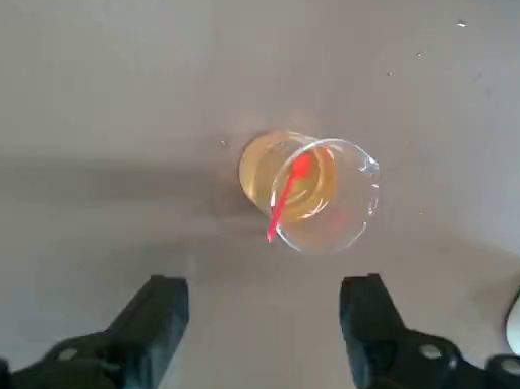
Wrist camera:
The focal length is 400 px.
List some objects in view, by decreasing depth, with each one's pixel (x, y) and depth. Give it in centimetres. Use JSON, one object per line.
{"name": "red plastic spoon", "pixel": [300, 167], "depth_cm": 32.5}
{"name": "clear glass cup", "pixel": [326, 209], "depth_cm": 30.8}

